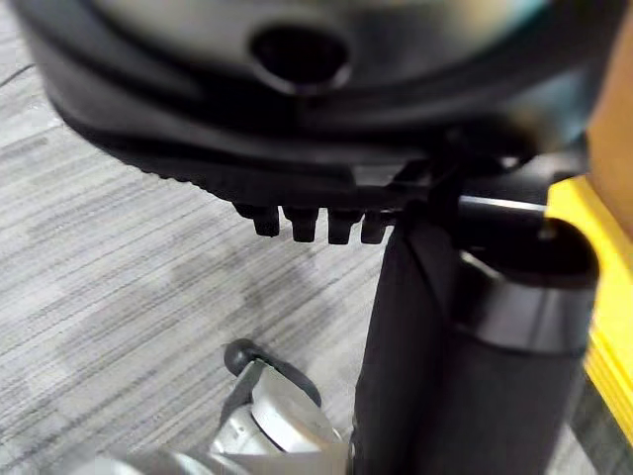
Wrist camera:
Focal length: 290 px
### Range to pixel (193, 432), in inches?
Pixel (193, 432) sits about 20.8 in away.

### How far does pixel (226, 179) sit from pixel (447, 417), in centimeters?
Around 6.4 cm, point to point.

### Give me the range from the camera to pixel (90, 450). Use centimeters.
49.3 cm.

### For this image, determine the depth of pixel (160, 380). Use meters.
Roughly 0.528 m from the viewpoint.

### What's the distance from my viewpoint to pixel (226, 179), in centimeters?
Approximately 6.7 cm.

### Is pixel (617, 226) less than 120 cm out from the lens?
Yes

